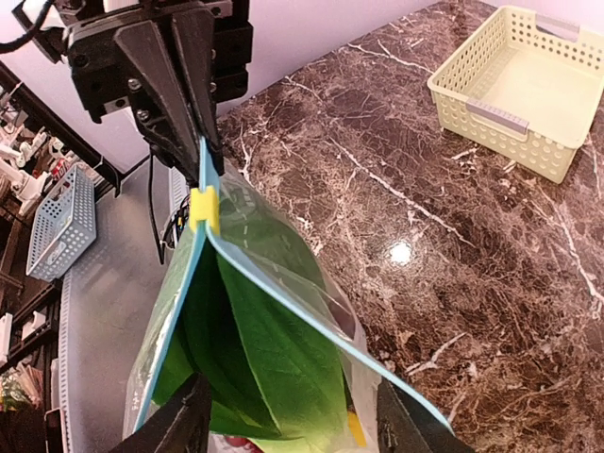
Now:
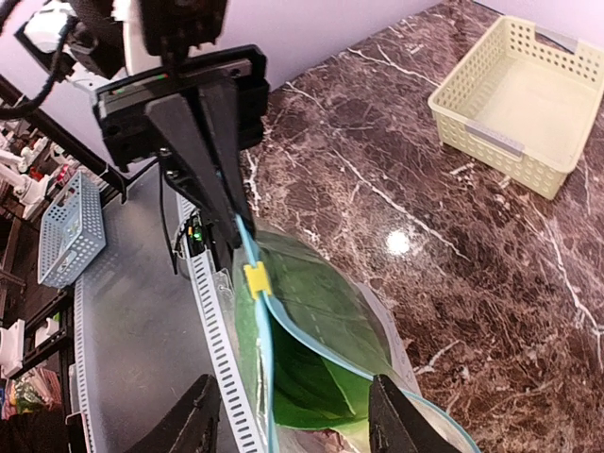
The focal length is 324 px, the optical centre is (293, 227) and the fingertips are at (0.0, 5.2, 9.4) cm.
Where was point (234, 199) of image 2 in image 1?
[199, 120]
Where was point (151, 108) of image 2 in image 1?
[120, 33]
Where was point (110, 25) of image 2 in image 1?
out of view
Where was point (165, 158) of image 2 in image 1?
[134, 92]
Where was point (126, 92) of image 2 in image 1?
[98, 23]
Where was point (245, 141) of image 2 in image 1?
[227, 90]
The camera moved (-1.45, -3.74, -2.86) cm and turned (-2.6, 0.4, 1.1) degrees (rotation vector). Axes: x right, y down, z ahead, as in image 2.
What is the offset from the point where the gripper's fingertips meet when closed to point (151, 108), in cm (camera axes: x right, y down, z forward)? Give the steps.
Same point in image 1: (120, 33)
Lens distortion: too large to triangulate
Estimated depth: about 13.7 cm
Right of the camera: about -6.7 cm
Down from the camera: about -5.7 cm
Offset = (right, down, depth) - fingertips = (-6.7, -5.7, 13.7) - (0.0, 5.2, 9.4) = (-6.7, -10.9, 4.3) cm
Would the fingertips close on that exact spot? no
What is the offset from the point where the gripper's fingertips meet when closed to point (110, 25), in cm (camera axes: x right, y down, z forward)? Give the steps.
Same point in image 1: out of view, so can't triangulate
Estimated depth: about 16.2 cm
Right of the camera: about -12.1 cm
Down from the camera: about -13.3 cm
Offset = (right, down, depth) - fingertips = (-12.1, -13.3, 16.2) - (0.0, 5.2, 9.4) = (-12.1, -18.5, 6.8) cm
Would the fingertips close on that exact spot? no
